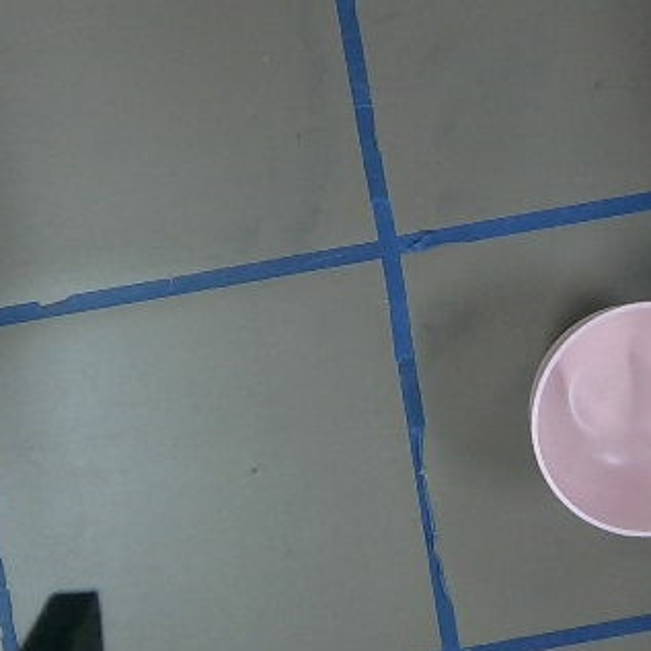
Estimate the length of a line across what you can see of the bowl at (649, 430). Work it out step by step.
Actual size ≈ 12.1 cm
Opposite edges: (649, 302), (649, 534)
Apparent size = 534 − 302 = 232 px
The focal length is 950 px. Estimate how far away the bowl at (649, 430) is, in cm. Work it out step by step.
Distance from the camera = focal length × actual size ÷ apparent size = 950 × 12.1 ÷ 232 = 49.5 cm
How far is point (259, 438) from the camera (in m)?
0.525
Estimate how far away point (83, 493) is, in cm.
52.6
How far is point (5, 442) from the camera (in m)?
0.521
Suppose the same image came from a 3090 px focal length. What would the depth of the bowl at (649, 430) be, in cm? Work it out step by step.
Distance from the camera = focal length × actual size ÷ apparent size = 3090 × 12.1 ÷ 232 = 161.2 cm
